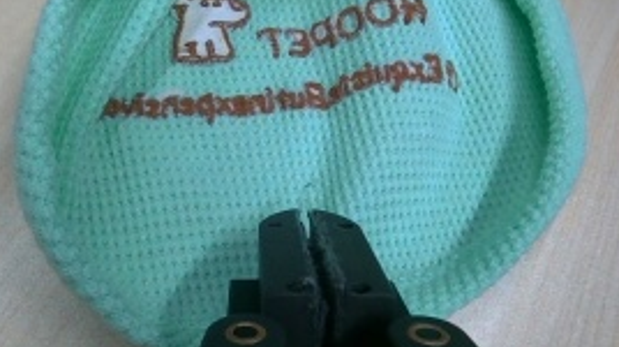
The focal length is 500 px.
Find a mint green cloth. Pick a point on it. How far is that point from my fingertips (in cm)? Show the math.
Where the fingertips would meet: at (303, 255), depth: about 11.4 cm
Mint green cloth: at (262, 79), depth: about 10.9 cm
Forward = object depth - fingertip depth = 10.9 - 11.4 = -0.5 cm
Right of the fingertips: about -0.9 cm
Down from the fingertips: about -3.8 cm
Total distance = sqrt(forward^2 + right^2 + down^2) = sqrt((-0.5)^2 + (-0.9)^2 + (-3.8)^2) = 3.9 cm
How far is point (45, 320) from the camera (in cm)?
10.4
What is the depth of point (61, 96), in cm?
10.0
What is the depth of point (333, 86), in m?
0.109
